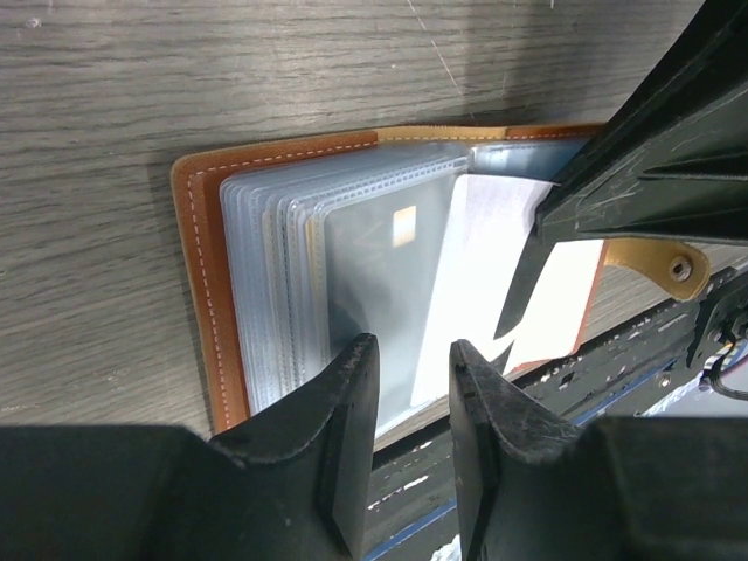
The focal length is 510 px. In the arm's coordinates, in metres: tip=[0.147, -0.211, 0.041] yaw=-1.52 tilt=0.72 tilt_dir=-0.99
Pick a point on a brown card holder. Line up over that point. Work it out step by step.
Brown card holder: pixel (200, 172)
Where the gripper would land: (396, 333)
Offset right in the image ≈ -0.042 m
Offset up in the image ≈ 0.053 m
Image right, in the arm's axes = (cos(yaw), sin(yaw)) = (cos(-1.52), sin(-1.52)) = (0.051, -0.999)
Image up, in the arm's axes = (-sin(yaw), cos(yaw)) = (0.999, 0.051)
Move = offset right × image right + offset up × image up = -0.042 × (0.051, -0.999) + 0.053 × (0.999, 0.051) = (0.051, 0.045) m
New position = tip + move = (0.147, -0.211) + (0.051, 0.045) = (0.198, -0.166) m
Distance to move = √(0.051² + 0.045²) = 0.068 m
Lined up to begin with (within 0.02 m)? 0.068 ≥ 0.02, so no
